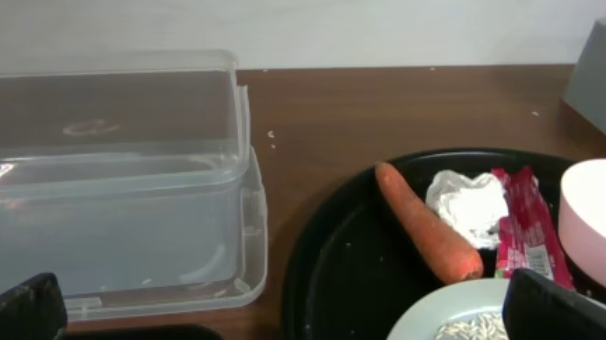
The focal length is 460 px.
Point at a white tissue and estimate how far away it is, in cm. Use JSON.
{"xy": [465, 199], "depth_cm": 34.2}
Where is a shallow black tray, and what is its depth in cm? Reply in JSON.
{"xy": [360, 276], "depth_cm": 31.6}
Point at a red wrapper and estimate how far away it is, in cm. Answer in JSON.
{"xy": [528, 237], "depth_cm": 33.6}
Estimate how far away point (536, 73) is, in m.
0.65
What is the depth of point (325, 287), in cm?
30.5
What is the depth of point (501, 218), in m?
0.34
